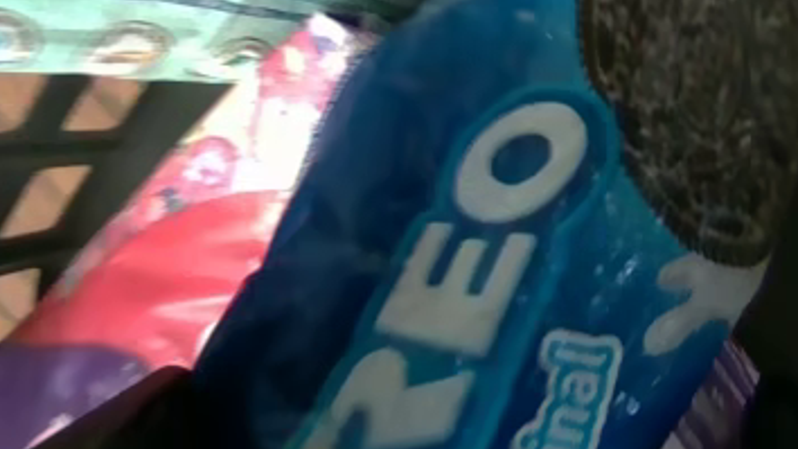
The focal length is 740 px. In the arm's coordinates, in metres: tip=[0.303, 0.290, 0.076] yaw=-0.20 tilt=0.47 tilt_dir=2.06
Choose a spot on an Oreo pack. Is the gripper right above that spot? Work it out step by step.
Oreo pack: pixel (485, 262)
Where the gripper would land: (460, 409)
Gap right in the image ~ 0.006 m
Gap up in the image ~ 0.022 m
Image right, in the arm's axes = (cos(yaw), sin(yaw)) = (cos(-0.20), sin(-0.20)) = (0.980, -0.199)
Image up, in the arm's axes = (-sin(yaw), cos(yaw)) = (0.199, 0.980)
Move = gap right * image right + gap up * image up = 0.006 * (0.980, -0.199) + 0.022 * (0.199, 0.980) = (0.010, 0.020) m
New position = tip + move = (0.303, 0.290) + (0.010, 0.020) = (0.313, 0.310) m
Length of the move = sqrt(0.010**2 + 0.020**2) = 0.022 m
Lined up (within 0.02 m)? 0.022 >= 0.02, so no
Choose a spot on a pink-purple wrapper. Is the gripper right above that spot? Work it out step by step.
Pink-purple wrapper: pixel (127, 305)
Where the gripper would land: (460, 409)
Gap right in the image ~ -0.059 m
Gap up in the image ~ 0.005 m
Image right, in the arm's axes = (cos(yaw), sin(yaw)) = (cos(-0.20), sin(-0.20)) = (0.980, -0.199)
Image up, in the arm's axes = (-sin(yaw), cos(yaw)) = (0.199, 0.980)
Move = gap right * image right + gap up * image up = -0.059 * (0.980, -0.199) + 0.005 * (0.199, 0.980) = (-0.057, 0.017) m
New position = tip + move = (0.303, 0.290) + (-0.057, 0.017) = (0.246, 0.307) m
Length of the move = sqrt((-0.057)**2 + 0.017**2) = 0.059 m
Lined up (within 0.02 m)? 0.059 >= 0.02, so no
